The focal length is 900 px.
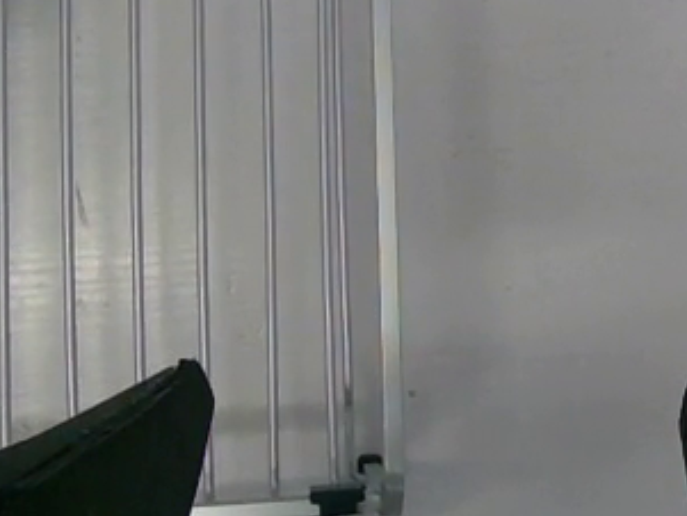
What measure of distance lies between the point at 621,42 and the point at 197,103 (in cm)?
19.9

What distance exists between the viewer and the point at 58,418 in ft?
1.258

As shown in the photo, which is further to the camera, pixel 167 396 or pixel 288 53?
pixel 288 53

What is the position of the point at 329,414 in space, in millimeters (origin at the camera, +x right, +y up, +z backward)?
(-5, -68, -391)

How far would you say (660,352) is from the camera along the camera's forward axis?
40.8 centimetres

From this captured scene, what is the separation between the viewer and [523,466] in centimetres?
39.9

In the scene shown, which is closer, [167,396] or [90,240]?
[167,396]

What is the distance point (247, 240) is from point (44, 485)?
0.971ft

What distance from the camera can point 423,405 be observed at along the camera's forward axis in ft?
1.303

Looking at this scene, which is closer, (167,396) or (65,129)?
(167,396)

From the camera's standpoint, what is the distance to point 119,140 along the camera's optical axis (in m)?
0.394

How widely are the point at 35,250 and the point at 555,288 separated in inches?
8.83

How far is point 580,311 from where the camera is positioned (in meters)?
0.406

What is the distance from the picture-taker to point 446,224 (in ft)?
1.324

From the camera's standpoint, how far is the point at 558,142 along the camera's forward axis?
41.2 cm

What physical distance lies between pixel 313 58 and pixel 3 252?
5.99 inches

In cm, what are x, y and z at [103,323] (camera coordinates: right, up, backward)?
(-9.8, -2.7, -38.8)

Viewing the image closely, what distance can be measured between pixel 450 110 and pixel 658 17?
116 mm

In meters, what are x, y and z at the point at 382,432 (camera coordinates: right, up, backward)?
(0.018, -0.077, -0.394)

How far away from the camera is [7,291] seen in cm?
38.5

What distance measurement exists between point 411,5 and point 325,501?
22.3cm
